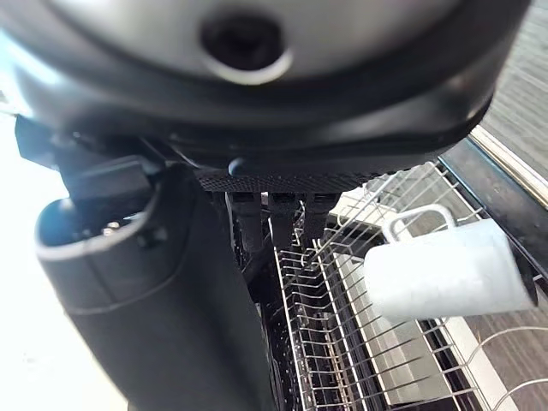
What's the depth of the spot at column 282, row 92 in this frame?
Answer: Approximately 1.9in
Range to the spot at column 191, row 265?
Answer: Approximately 2.4in
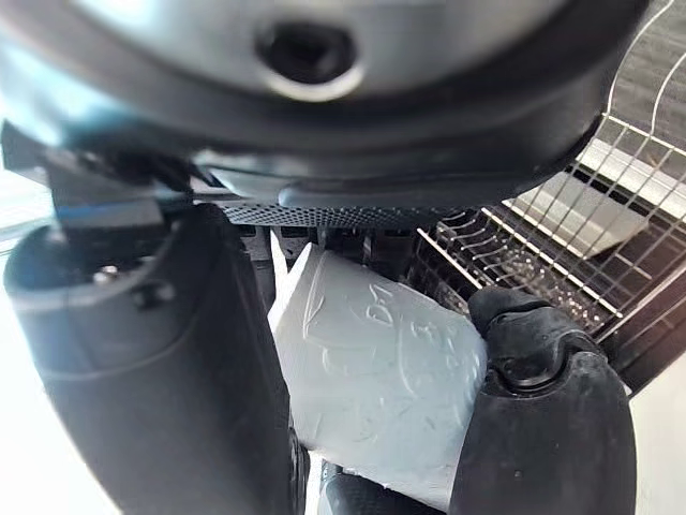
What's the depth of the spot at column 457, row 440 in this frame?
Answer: Approximately 3.0in
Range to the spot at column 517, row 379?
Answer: Approximately 3.2in
